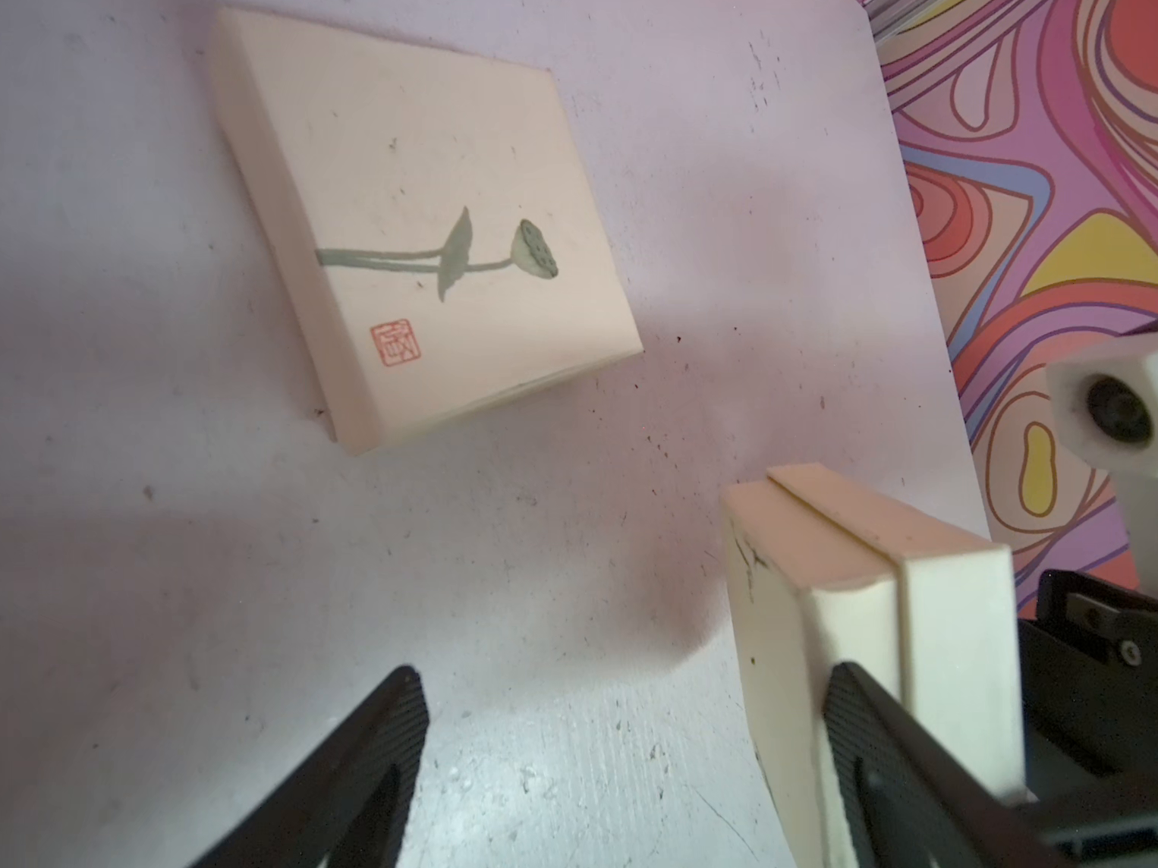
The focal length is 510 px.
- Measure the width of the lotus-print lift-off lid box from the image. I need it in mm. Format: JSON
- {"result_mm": 89}
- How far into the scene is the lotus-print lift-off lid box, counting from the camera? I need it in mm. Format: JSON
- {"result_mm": 121}
